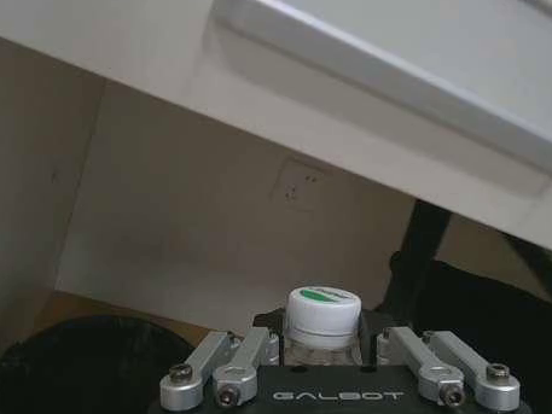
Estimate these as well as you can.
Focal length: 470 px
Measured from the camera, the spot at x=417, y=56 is 25.0 centimeters away.
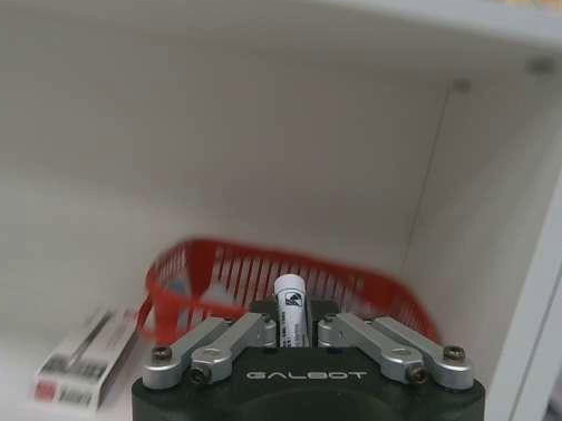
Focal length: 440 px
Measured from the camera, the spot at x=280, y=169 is 49.1 centimeters away.
